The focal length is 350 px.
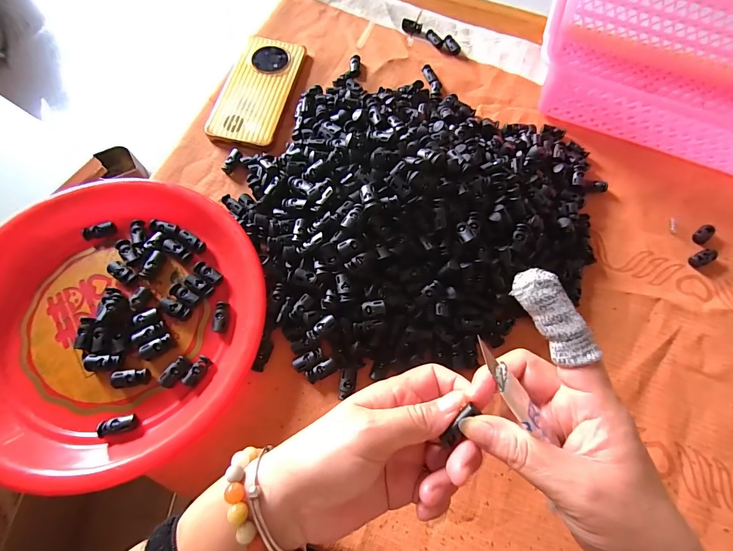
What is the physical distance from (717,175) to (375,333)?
437mm

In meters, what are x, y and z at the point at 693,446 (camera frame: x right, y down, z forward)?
(0.288, 0.150, 0.311)

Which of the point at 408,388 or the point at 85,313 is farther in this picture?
the point at 85,313

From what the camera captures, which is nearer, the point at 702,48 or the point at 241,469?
the point at 241,469

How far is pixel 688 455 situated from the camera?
1.009ft

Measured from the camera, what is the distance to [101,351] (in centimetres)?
29.9

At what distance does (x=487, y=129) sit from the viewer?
376mm

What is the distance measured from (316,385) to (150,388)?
0.139 m

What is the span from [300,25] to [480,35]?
0.242m

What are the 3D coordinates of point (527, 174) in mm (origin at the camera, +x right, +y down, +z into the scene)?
(162, -101, 353)

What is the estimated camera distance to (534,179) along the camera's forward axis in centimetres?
35.3

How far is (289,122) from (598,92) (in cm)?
33.5

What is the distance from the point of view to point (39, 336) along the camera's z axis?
310 mm

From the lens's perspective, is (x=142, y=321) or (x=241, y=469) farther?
(x=142, y=321)

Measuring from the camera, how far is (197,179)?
0.378 m

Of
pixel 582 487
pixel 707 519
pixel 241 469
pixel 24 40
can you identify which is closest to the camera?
pixel 582 487

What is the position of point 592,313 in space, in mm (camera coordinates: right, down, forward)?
(225, 38, 351)

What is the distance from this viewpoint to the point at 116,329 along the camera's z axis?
0.302 metres

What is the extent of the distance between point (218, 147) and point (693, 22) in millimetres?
595

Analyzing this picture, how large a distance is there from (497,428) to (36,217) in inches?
16.24

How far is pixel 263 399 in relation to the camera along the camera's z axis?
0.304m

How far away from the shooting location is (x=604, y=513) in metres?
0.160

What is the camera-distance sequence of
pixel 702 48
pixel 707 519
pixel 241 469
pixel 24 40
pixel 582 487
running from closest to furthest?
pixel 582 487 → pixel 241 469 → pixel 707 519 → pixel 702 48 → pixel 24 40
